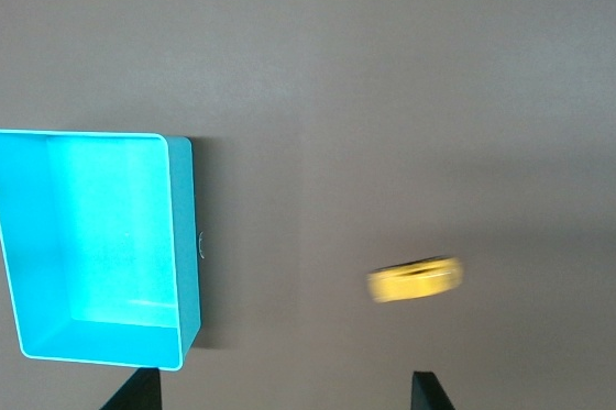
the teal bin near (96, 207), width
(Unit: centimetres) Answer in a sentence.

The width across the teal bin near (96, 207) works out to 25.8 cm.

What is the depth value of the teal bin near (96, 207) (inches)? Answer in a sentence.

The camera sees the teal bin near (96, 207) at a depth of 25.3 in.

